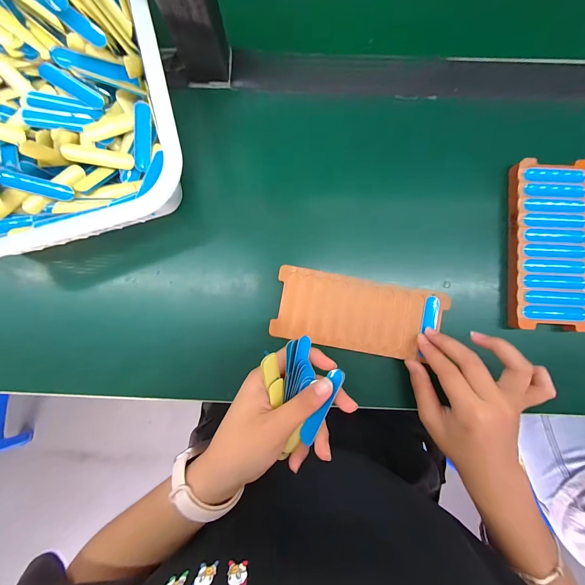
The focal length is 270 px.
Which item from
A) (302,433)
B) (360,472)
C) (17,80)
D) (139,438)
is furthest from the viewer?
(139,438)

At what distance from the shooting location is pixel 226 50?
0.293m

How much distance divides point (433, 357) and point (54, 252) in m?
0.419

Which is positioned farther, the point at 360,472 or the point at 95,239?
the point at 360,472

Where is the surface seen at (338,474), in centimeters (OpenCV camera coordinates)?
(6.2, 24.6, 36.9)

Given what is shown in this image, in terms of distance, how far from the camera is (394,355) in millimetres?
280

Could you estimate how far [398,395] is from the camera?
0.316m

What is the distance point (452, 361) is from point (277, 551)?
0.313 meters

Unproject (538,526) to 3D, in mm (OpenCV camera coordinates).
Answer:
(221, 210, 245)

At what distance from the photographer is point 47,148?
9.89 inches

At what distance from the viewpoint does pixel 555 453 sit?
0.485m

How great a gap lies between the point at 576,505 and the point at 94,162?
2.734ft

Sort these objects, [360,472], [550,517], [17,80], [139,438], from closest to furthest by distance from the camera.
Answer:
1. [17,80]
2. [360,472]
3. [550,517]
4. [139,438]

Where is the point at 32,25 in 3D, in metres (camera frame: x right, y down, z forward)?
(-0.226, -0.232, 0.238)

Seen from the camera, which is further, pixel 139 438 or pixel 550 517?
pixel 139 438

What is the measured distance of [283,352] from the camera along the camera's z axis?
230mm

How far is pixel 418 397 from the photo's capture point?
0.266 meters

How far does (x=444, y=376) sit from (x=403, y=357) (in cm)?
4.2

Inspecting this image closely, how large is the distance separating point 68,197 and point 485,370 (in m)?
0.404

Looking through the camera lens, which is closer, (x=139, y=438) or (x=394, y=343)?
(x=394, y=343)

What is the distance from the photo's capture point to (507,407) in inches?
8.72

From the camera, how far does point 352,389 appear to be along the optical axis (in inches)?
13.12

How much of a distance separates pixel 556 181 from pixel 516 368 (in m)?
0.207
